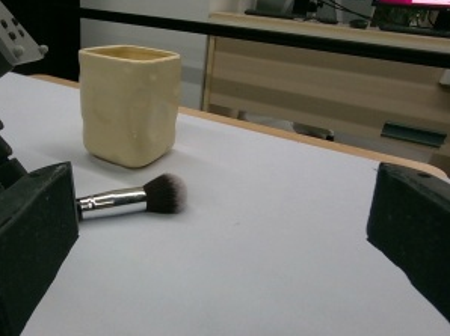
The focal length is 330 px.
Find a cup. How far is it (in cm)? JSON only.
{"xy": [130, 74], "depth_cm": 28.9}
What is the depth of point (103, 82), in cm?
30.3
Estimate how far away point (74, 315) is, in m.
0.180
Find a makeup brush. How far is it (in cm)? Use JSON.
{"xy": [159, 196], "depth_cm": 27.0}
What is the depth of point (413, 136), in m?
1.293
